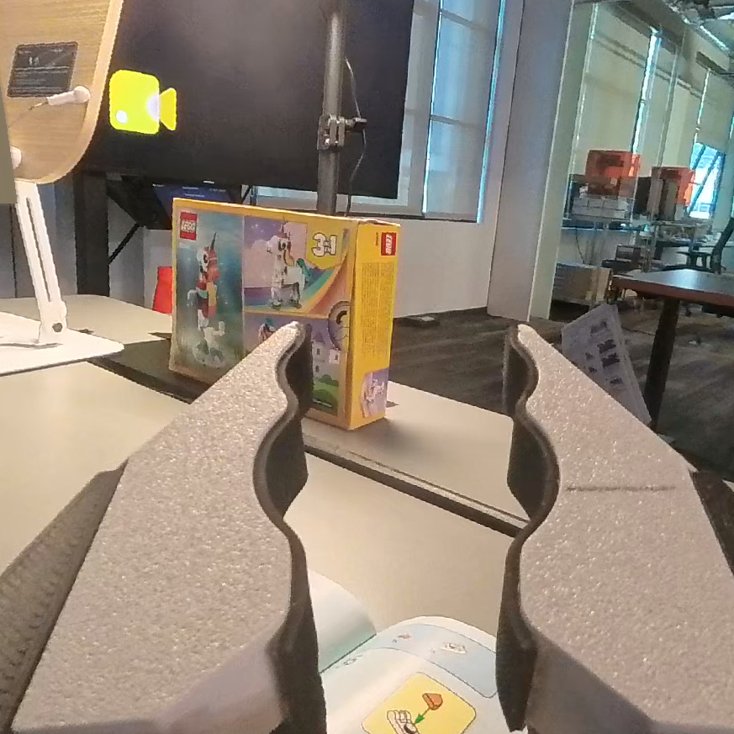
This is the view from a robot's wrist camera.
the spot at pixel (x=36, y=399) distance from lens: 19.4 inches.
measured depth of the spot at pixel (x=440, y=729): 7.2 inches.
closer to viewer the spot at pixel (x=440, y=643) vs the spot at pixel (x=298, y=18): The spot at pixel (x=440, y=643).
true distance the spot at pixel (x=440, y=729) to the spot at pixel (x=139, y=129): 71.1 inches.
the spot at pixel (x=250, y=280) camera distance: 19.9 inches.
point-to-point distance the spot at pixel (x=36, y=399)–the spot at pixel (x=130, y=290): 86.9 inches.
